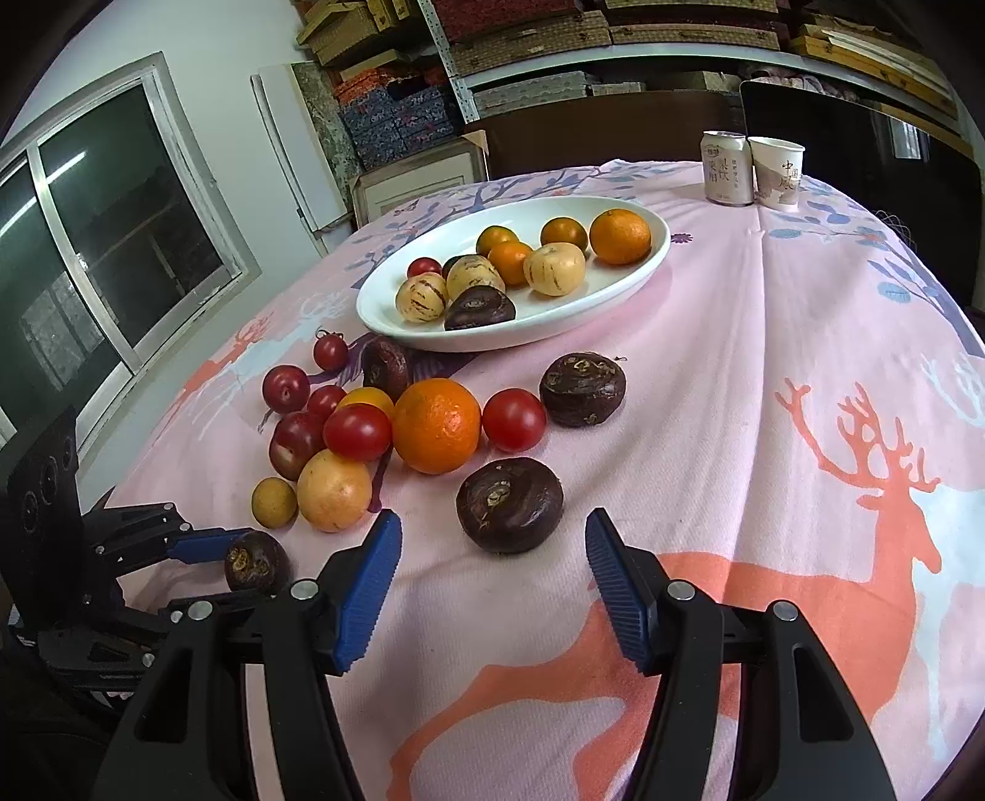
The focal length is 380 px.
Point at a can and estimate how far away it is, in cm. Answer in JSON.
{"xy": [726, 154], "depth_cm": 28.9}
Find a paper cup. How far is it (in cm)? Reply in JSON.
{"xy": [774, 196], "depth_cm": 29.1}
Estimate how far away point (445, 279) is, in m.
0.266
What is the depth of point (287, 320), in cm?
41.2
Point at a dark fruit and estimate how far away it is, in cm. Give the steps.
Pixel: (511, 504)
Opposite edges: (458, 516), (562, 496)
Span in the image = √((562 - 458)² + (516 - 496)²) = 106 px
Physical span ≈ 4.1 cm
Depth = focal length · physical span / span in the image = 380 · 4.1 / 106 = 14.7 cm
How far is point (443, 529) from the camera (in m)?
0.160
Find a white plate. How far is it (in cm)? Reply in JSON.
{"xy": [542, 318], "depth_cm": 19.2}
